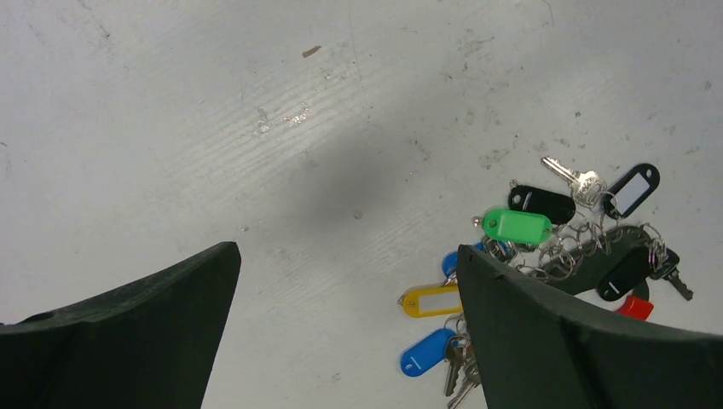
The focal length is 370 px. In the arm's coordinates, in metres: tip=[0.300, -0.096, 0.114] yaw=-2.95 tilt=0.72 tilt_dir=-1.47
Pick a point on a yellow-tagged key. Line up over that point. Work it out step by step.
Yellow-tagged key: pixel (428, 300)
Going straight down, the gripper lands at: (342, 207)
Offset right in the image ≈ 0.062 m
Offset up in the image ≈ -0.069 m
Image right, in the arm's axes = (cos(yaw), sin(yaw)) = (cos(-2.95), sin(-2.95)) = (-0.982, -0.190)
Image up, in the arm's axes = (-sin(yaw), cos(yaw)) = (0.190, -0.982)
Move = offset right × image right + offset up × image up = 0.062 × (-0.982, -0.190) + (-0.069) × (0.190, -0.982) = (-0.074, 0.056) m
Target = tip + move = (0.300, -0.096) + (-0.074, 0.056) = (0.226, -0.040) m
Length of the move = √((-0.074)² + 0.056²) = 0.093 m
Lined up already (within 0.02 m)? 0.093 ≥ 0.02, so no
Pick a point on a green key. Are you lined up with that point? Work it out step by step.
Green key: pixel (513, 226)
Going straight down, the gripper lands at: (342, 207)
Offset right in the image ≈ 0.119 m
Offset up in the image ≈ -0.013 m
Image right, in the arm's axes = (cos(yaw), sin(yaw)) = (cos(-2.95), sin(-2.95)) = (-0.982, -0.190)
Image up, in the arm's axes = (-sin(yaw), cos(yaw)) = (0.190, -0.982)
Move = offset right × image right + offset up × image up = 0.119 × (-0.982, -0.190) + (-0.013) × (0.190, -0.982) = (-0.119, -0.010) m
Target = tip + move = (0.300, -0.096) + (-0.119, -0.010) = (0.181, -0.106) m
Length of the move = √((-0.119)² + (-0.010)²) = 0.119 m
Lined up (within 0.02 m)? 0.119 ≥ 0.02, so no
